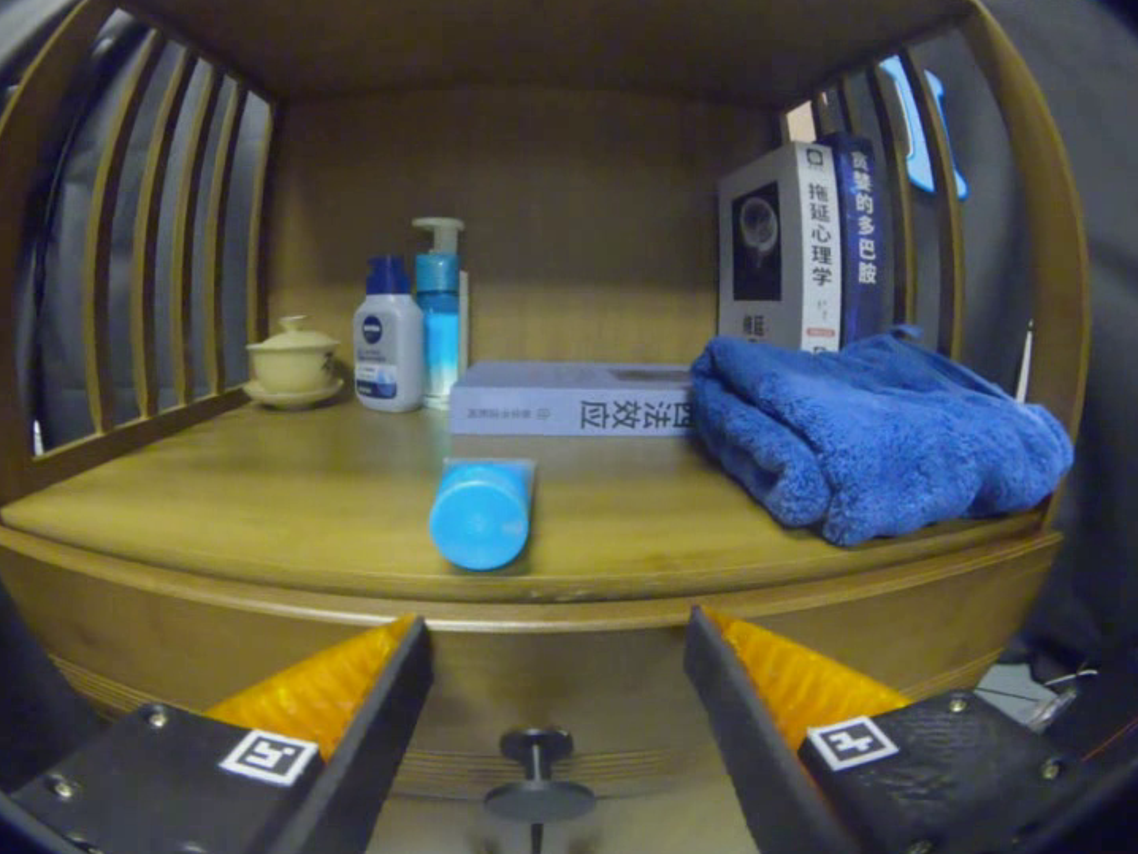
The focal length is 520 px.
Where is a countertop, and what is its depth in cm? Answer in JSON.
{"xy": [290, 510], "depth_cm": 20.4}
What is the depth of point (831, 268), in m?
0.322
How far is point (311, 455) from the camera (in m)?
0.284
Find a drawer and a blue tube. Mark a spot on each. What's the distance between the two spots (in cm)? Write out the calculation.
Drawer: pixel (544, 709), depth ≈ 15.0 cm
Blue tube: pixel (484, 512), depth ≈ 15.8 cm
Gap in the image plane ≈ 8.0 cm
Depth gap = 15.8 − 15.0 = 0.8 cm
Distance = √(gap in the image plane² + depth gap²) = √(8.0² + 0.8²) = 8.0 cm
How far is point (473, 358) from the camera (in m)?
0.495
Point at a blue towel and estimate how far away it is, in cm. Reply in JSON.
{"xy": [877, 439], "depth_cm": 16.8}
